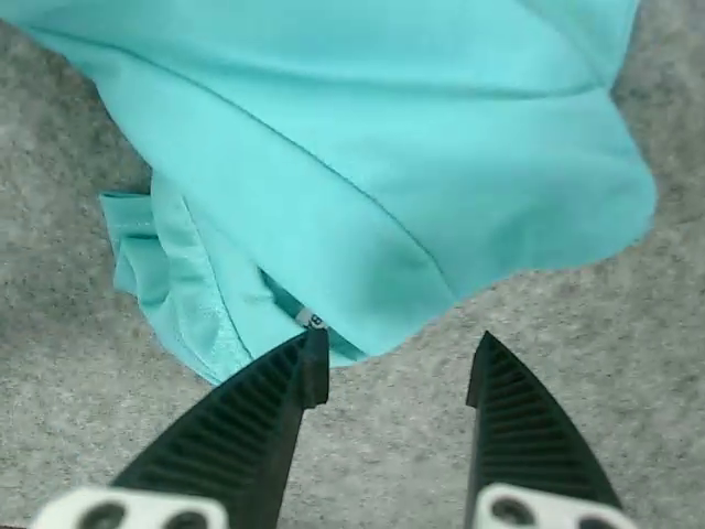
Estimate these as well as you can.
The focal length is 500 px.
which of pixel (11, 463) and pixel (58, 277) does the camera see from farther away Pixel (11, 463).
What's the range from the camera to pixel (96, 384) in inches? That's 8.3 inches.
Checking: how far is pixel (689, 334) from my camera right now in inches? Somewhere near 7.5 inches.
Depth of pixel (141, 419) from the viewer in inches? Somewhere near 8.7 inches.
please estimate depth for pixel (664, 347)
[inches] 7.6 inches or so.
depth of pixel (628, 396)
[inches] The camera is 8.1 inches from pixel (628, 396).
